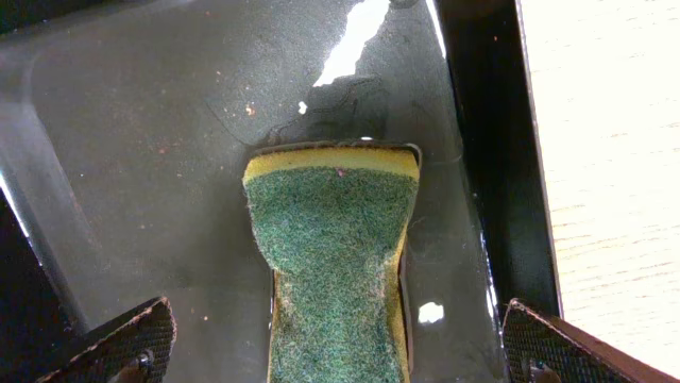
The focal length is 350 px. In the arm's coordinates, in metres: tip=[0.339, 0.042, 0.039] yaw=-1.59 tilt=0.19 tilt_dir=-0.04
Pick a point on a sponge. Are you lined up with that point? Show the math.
Sponge: at (335, 255)
Spot straight below the gripper: (336, 294)
Offset right in the picture ≈ 0.000 m
Offset up in the picture ≈ 0.012 m
Picture right, in the arm's axes = (cos(yaw), sin(yaw)) = (cos(-1.59), sin(-1.59)) = (-0.019, -1.000)
Picture up, in the arm's axes = (-sin(yaw), cos(yaw)) = (1.000, -0.019)
Move = offset right * picture right + offset up * picture up = 0.000 * (-0.019, -1.000) + 0.012 * (1.000, -0.019) = (0.012, 0.000) m
Goal = tip + move = (0.339, 0.042) + (0.012, 0.000) = (0.351, 0.042) m
Length of the move = sqrt(0.012^2 + 0.000^2) = 0.012 m
Lined up (within 0.02 m)? 0.012 < 0.02, so yes
